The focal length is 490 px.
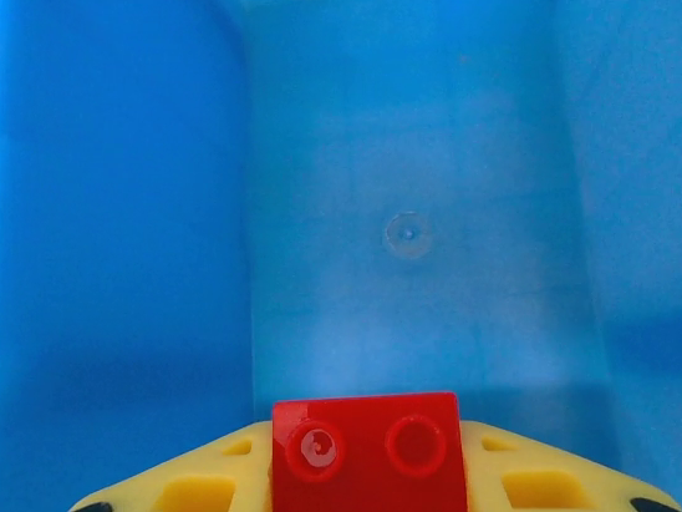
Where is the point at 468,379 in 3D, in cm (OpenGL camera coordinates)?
(4.4, -4.2, -16.4)

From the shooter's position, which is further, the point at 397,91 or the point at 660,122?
the point at 397,91

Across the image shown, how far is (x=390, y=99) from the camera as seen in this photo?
0.624 feet

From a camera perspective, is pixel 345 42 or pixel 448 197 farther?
pixel 345 42

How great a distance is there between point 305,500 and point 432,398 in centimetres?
2.4

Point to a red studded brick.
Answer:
(365, 481)

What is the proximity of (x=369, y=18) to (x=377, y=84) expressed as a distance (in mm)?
30

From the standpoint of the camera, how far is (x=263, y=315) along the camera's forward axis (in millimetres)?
183

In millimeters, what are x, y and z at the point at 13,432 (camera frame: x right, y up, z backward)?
(-57, -31, -86)

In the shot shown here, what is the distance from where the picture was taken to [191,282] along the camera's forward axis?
0.146 m

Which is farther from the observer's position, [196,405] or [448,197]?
[448,197]

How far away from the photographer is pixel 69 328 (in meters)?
0.100

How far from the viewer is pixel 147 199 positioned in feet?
0.428

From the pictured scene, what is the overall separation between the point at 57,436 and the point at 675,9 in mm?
160

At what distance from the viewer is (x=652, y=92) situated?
0.119 m

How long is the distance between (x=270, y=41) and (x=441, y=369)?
150 millimetres

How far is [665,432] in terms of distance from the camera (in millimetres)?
126

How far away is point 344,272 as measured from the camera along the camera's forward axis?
180 mm
